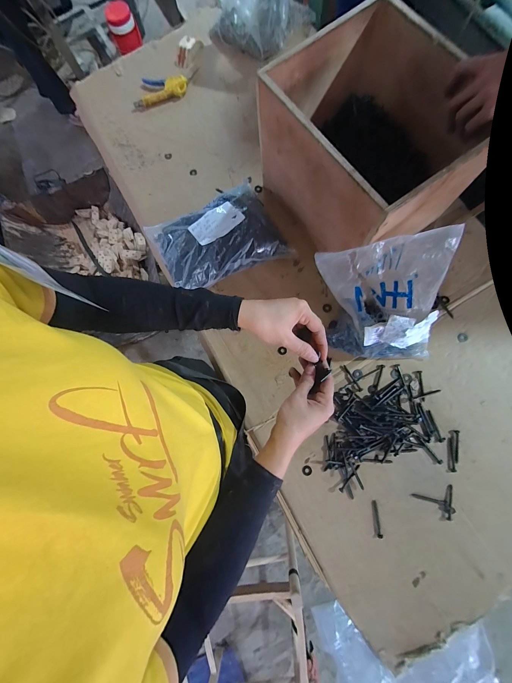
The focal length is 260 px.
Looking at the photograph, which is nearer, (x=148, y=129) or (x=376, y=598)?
(x=376, y=598)

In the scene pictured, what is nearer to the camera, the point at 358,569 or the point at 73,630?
the point at 73,630

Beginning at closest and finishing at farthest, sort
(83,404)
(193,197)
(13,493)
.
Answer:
(13,493) → (83,404) → (193,197)

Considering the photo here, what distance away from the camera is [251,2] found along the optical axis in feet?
2.059

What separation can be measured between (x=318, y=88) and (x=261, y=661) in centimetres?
194.1

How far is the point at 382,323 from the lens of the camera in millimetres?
460

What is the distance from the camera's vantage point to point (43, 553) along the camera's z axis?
0.138m

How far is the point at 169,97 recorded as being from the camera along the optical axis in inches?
28.14

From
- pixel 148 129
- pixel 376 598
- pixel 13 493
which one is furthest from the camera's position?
pixel 148 129

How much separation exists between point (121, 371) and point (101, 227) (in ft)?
5.461

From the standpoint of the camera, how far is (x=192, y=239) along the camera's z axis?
55.9 centimetres

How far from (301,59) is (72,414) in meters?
0.595

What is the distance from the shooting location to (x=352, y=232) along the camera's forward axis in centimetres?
44.7

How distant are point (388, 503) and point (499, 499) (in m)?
0.203

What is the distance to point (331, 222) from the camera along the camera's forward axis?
48.3cm

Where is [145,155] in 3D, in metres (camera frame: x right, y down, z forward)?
(-0.289, -0.490, 0.691)

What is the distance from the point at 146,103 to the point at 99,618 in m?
1.005

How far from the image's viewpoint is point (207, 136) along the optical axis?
0.690 m

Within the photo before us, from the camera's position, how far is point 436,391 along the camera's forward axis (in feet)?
1.754

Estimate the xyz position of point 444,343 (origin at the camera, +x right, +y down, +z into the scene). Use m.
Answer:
(0.397, 0.004, 0.553)

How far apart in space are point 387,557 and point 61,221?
6.802 feet

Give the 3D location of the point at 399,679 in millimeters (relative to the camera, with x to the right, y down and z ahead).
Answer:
(248, 586, 455)

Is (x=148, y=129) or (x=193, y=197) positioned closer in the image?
(x=193, y=197)
